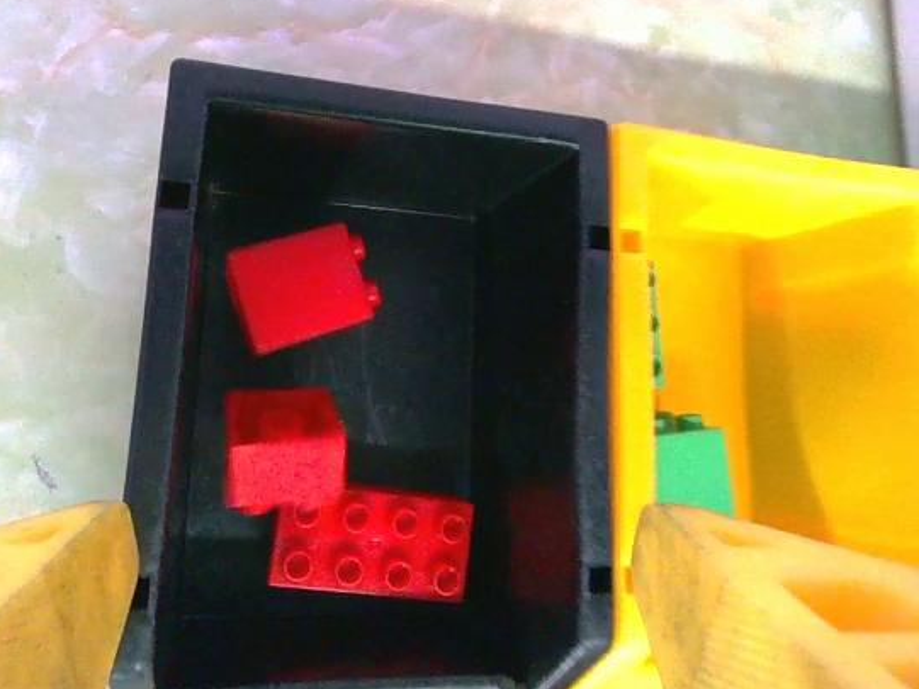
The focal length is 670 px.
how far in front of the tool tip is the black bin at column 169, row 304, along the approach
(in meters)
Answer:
about 0.064 m
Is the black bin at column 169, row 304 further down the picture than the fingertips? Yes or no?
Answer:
no
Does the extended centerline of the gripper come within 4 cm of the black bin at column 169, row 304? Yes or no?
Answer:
no
